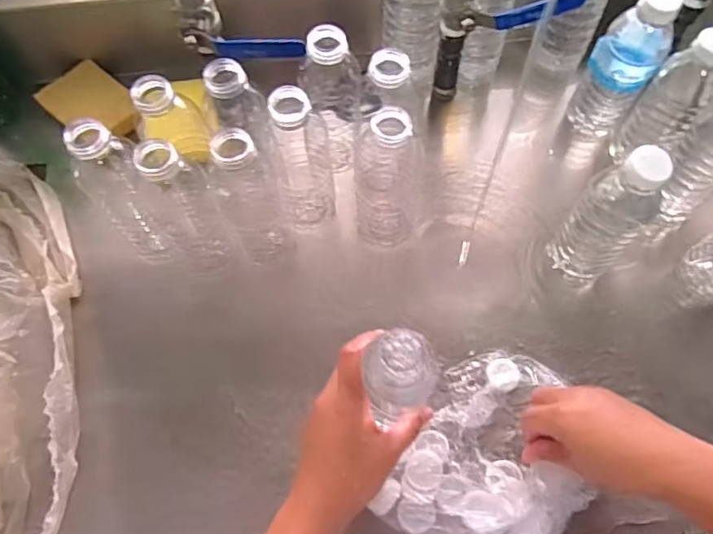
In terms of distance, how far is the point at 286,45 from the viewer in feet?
1.663

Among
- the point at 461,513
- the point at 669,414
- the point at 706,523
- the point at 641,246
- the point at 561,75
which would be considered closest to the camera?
the point at 706,523

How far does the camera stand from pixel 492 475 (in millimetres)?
463

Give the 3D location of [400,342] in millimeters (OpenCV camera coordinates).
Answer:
(30, 50, 368)

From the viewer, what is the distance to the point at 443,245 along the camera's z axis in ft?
1.875

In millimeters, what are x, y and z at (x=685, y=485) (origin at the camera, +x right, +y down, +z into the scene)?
(222, 148, 369)

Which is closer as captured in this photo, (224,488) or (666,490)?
(666,490)

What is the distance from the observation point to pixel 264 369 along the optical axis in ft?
1.751

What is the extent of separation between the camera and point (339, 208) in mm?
598

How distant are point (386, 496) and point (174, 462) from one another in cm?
20.0

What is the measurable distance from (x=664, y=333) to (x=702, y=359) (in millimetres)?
43

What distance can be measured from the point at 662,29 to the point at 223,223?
43.8 cm

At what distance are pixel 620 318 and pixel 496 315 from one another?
117 millimetres

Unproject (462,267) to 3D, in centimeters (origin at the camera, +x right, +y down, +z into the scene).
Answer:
(10.8, 0.1, 56.6)

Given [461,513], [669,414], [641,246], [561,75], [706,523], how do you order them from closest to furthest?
1. [706,523]
2. [461,513]
3. [669,414]
4. [641,246]
5. [561,75]

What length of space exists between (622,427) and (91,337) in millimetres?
484

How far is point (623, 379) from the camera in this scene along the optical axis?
521mm

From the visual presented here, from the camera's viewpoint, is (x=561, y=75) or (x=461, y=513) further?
(x=561, y=75)

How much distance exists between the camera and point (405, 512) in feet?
1.504

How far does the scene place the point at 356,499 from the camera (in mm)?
392

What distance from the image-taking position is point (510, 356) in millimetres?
523

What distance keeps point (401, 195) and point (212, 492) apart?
340 mm

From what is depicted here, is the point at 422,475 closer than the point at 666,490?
No
